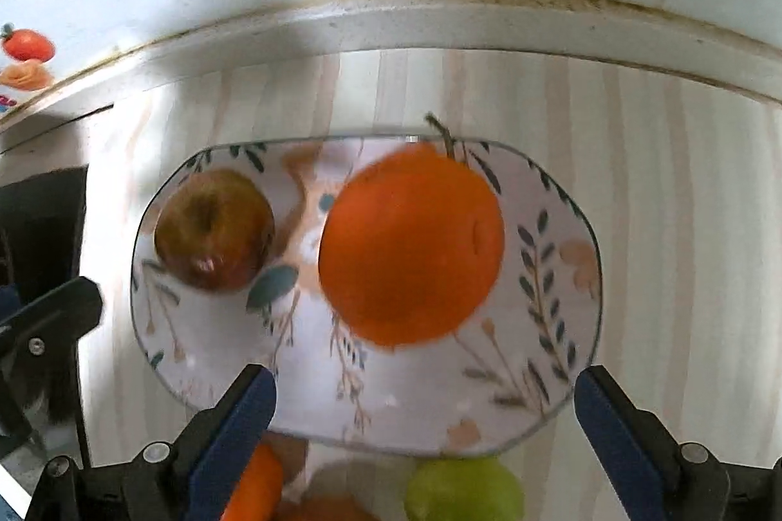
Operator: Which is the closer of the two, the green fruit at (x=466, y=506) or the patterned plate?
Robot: Closer: the green fruit
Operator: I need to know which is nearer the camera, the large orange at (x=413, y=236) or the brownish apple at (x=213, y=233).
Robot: The large orange, I think.
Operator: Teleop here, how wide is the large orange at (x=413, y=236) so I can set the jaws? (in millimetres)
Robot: Around 70 mm across.
